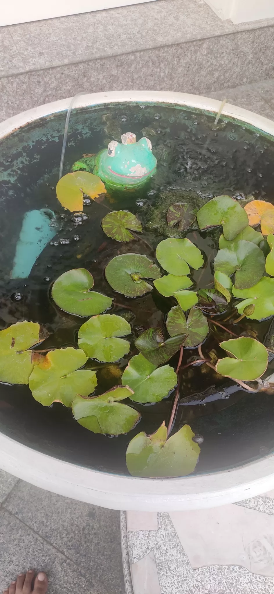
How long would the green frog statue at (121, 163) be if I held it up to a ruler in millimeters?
The estimate for the length of the green frog statue at (121, 163) is 170mm.

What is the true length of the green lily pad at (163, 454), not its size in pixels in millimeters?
At its longest, the green lily pad at (163, 454) measures roughly 105mm.

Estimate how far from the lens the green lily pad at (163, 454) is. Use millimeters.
Measured from the camera, the green lily pad at (163, 454) is 626mm away.

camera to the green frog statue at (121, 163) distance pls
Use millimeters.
Along the camera's viewing axis, the green frog statue at (121, 163) is 874mm out.

